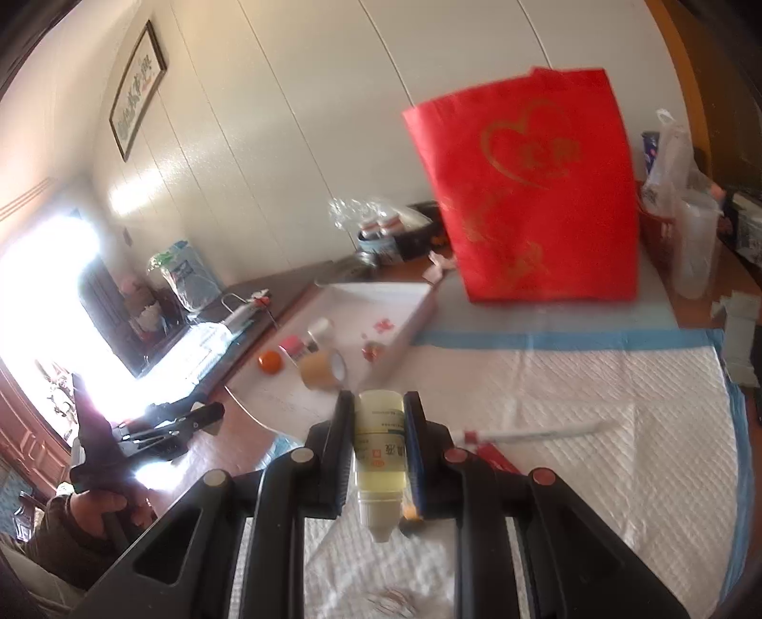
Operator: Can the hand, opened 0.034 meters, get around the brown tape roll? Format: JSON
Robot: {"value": false}
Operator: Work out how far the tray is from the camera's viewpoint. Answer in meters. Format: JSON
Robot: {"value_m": 0.426}
